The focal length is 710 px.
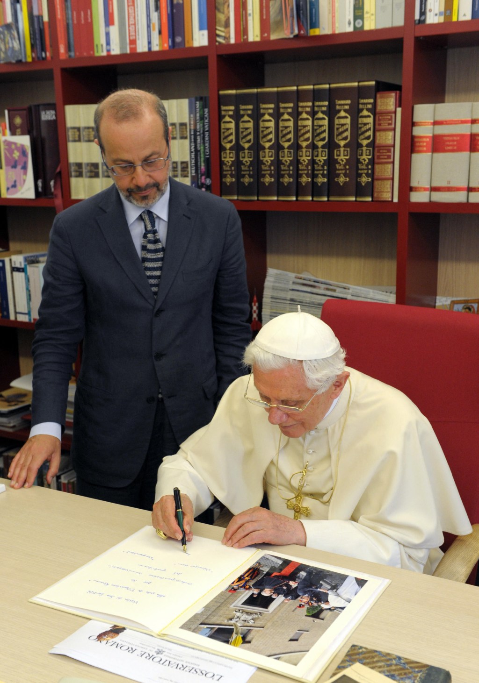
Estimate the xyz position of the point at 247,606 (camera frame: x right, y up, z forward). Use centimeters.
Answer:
(1, -43, 115)

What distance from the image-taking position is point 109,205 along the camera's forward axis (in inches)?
81.6

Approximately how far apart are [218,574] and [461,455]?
0.78 metres

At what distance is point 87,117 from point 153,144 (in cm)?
111

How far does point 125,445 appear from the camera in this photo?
213cm

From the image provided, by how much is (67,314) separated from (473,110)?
1.40 m

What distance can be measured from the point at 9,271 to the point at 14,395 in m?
0.66

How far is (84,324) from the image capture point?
2145 mm

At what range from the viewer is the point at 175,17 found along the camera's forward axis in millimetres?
2545

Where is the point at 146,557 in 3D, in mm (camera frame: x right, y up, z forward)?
(-175, -406, 1325)

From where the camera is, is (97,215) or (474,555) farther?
(97,215)

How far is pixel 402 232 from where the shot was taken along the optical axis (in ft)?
7.63

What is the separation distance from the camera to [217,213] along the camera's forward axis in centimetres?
214

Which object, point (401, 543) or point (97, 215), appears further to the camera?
point (97, 215)

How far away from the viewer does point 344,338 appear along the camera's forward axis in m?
1.86

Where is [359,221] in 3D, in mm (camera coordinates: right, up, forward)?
(467, 471, 2760)

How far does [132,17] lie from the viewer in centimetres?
263

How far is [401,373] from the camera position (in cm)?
179

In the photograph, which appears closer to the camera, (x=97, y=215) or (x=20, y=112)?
(x=97, y=215)

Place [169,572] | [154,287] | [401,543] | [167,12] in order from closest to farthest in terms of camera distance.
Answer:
[169,572], [401,543], [154,287], [167,12]

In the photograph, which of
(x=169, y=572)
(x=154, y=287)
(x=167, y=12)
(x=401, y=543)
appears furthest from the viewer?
(x=167, y=12)

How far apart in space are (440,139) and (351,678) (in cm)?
176

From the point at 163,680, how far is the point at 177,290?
1.23 m
